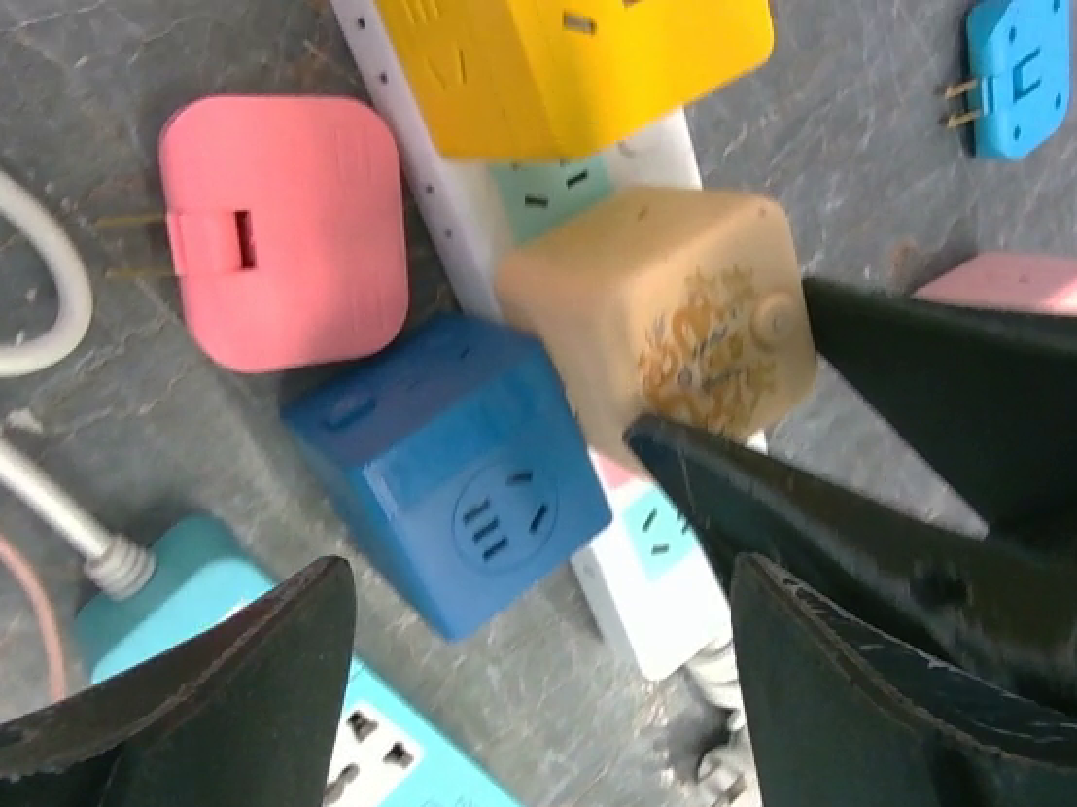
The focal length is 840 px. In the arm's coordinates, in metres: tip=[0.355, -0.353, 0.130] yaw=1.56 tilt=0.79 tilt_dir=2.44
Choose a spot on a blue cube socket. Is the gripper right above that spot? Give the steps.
Blue cube socket: at (451, 467)
Going straight down, the gripper lands at: (405, 487)
Gap right in the image ≈ 0.012 m
Gap up in the image ≈ 0.003 m
Image right, in the arm's axes = (cos(yaw), sin(yaw)) = (cos(1.56), sin(1.56)) = (0.011, 1.000)
Image up, in the arm's axes = (-sin(yaw), cos(yaw)) = (-1.000, 0.011)
Move = gap right × image right + gap up × image up = 0.012 × (0.011, 1.000) + 0.003 × (-1.000, 0.011) = (-0.003, 0.012) m
Target = tip + move = (0.355, -0.353) + (-0.003, 0.012) = (0.352, -0.341) m
Distance to move = √((-0.003)² + 0.012²) = 0.012 m
Lined up (within 0.02 m)? 0.012 < 0.02, so yes
